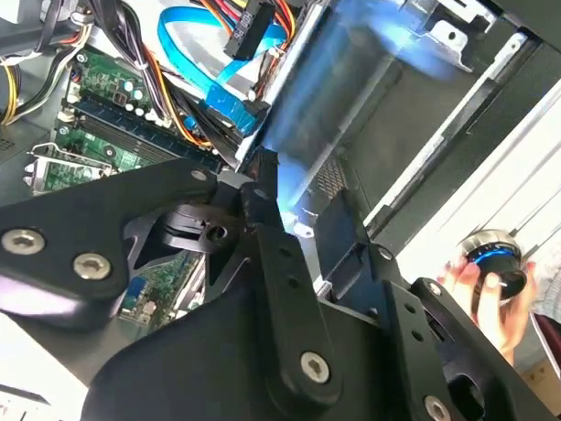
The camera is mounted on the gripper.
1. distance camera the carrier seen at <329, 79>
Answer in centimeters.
The depth is 17.5cm.
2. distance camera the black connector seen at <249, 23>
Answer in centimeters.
The depth is 13.4cm.
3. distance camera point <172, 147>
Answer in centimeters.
The depth is 32.0cm.
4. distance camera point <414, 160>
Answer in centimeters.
The depth is 18.4cm.
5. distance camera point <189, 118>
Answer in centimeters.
The depth is 29.2cm.
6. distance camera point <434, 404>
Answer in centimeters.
The depth is 6.7cm.
